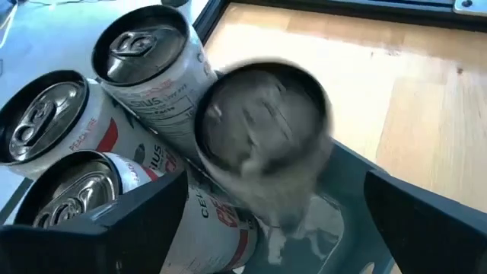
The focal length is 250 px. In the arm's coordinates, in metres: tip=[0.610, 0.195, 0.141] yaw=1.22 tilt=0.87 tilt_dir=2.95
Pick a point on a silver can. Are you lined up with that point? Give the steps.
Silver can: pixel (262, 144)
Spot straight below the gripper: (268, 182)
Gap right in the picture ≈ 0.000 m
Gap up in the picture ≈ 0.011 m
Picture right, in the arm's axes = (cos(yaw), sin(yaw)) = (cos(1.22), sin(1.22)) = (0.344, 0.939)
Picture up, in the arm's axes = (-sin(yaw), cos(yaw)) = (-0.939, 0.344)
Move = gap right × picture right + gap up × picture up = 0.000 × (0.344, 0.939) + 0.011 × (-0.939, 0.344) = (-0.010, 0.004) m
New position = tip + move = (0.610, 0.195) + (-0.010, 0.004) = (0.600, 0.199) m
Length of the move = √((-0.010)² + 0.004²) = 0.011 m
Lined up (within 0.02 m)? 0.011 < 0.02, so yes
